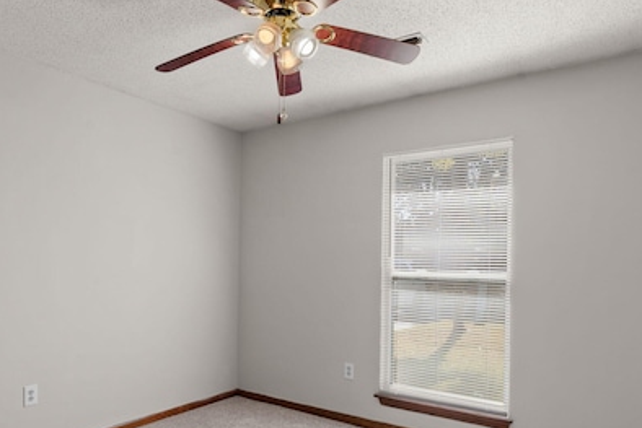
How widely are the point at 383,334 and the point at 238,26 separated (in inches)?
90.1

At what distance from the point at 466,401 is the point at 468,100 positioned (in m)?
1.96

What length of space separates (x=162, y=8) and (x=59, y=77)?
118 centimetres

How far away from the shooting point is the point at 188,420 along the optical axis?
3.73 meters

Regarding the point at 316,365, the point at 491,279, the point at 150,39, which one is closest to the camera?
the point at 150,39

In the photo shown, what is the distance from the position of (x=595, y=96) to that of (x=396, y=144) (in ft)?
4.03

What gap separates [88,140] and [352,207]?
191 cm

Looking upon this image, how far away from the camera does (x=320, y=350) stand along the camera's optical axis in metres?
4.06

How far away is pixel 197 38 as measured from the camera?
9.17 feet

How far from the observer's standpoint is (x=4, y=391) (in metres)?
2.82

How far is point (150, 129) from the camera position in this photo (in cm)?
385

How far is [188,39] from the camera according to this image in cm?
281

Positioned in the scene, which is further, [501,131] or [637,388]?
[501,131]

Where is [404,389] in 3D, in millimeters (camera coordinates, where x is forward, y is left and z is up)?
(3688, -590, -1258)

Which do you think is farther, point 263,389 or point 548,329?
point 263,389

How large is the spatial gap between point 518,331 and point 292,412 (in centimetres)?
185

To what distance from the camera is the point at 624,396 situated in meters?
2.88

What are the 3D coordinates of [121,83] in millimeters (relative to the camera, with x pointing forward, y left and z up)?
(3494, 1334, 858)

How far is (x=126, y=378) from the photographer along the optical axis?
3533 mm

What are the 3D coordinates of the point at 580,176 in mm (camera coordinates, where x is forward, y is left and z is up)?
(3118, -1455, 198)

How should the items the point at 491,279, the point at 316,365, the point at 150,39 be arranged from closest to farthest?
the point at 150,39 → the point at 491,279 → the point at 316,365

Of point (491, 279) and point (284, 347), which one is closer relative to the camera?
point (491, 279)

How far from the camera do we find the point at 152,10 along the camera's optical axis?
249 cm
